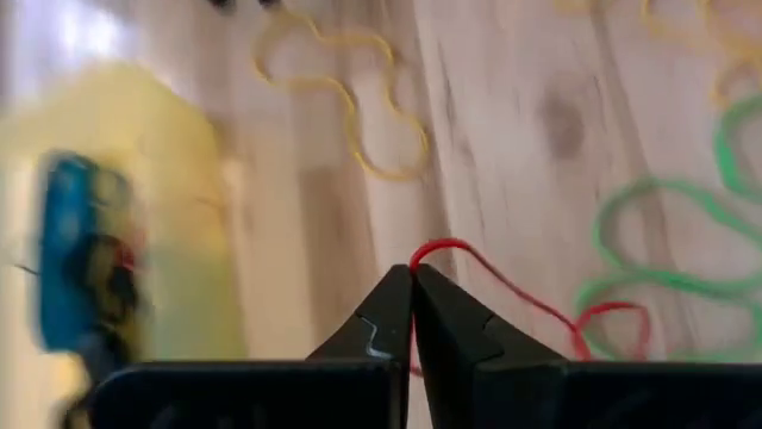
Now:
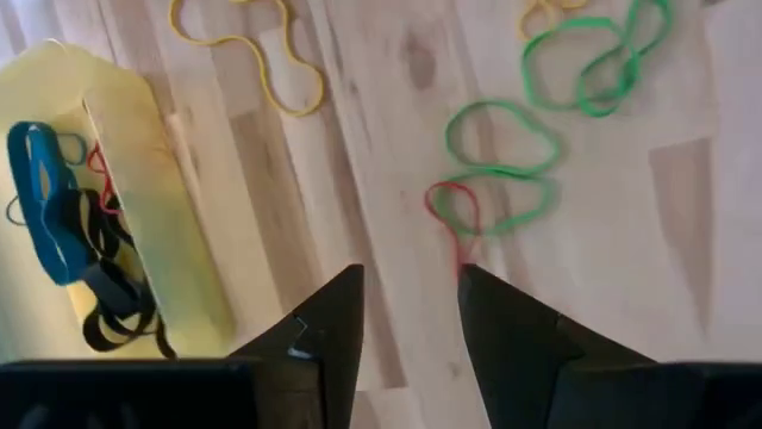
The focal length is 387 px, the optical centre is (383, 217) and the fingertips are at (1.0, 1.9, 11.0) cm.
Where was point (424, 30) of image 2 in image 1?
[571, 85]
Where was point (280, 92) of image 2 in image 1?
[368, 146]
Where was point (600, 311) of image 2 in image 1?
out of view
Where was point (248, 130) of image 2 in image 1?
[320, 187]
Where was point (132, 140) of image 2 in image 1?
[179, 184]
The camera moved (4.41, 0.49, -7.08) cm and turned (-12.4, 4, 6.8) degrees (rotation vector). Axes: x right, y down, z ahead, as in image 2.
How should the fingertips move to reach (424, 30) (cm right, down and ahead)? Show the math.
Same point in image 1: (571, 85)
Lens distortion: small
With the camera's turn undone = (571, 85) rotated by (12.4, -4, -6.8) degrees = (534, -34)
Shift in x = 534 - 424 = 110 px
Pixels from centre = 534 - 383 = 151 px
Depth = (focal length · move right - pixels from centre · move ahead) / shift = (387 · 4.41 - 151 · (-7.08)) / 110 = (1706.67 - (-1069.08)) / 110 = 2775.75 / 110 = 25.2 cm
Right of the camera = (x - centre x) · depth / focal length = (424 - 383) · 25.2 / 387 = 2.7 cm
Down from the camera = (y - centre y) · depth / focal length = (30 - 217) · 25.2 / 387 = -12.2 cm
Offset = (right, down, depth) - fingertips = (2.7, -12.2, 25.2) - (1.0, 1.9, 11.0) = (1.7, -14.1, 14.2) cm
Between the fingers? no
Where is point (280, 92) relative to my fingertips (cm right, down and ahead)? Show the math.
Same point in image 1: (368, 146)
Lens distortion: small
With the camera's turn undone = (368, 146) rotated by (12.4, -4, -6.8) degrees = (325, 58)
Shift in x = 325 - 280 = 45 px
Pixels from centre = 325 - 383 = -58 px
Depth = (focal length · move right - pixels from centre · move ahead) / shift = (387 · 4.41 - (-58) · (-7.08)) / 45 = (1706.67 - 410.64) / 45 = 1296.03 / 45 = 28.8 cm
Right of the camera = (x - centre x) · depth / focal length = (280 - 383) · 28.8 / 387 = -7.7 cm
Down from the camera = (y - centre y) · depth / focal length = (92 - 217) · 28.8 / 387 = -9.3 cm
Offset = (right, down, depth) - fingertips = (-7.7, -9.3, 28.8) - (1.0, 1.9, 11.0) = (-8.7, -11.2, 17.8) cm
Between the fingers? no
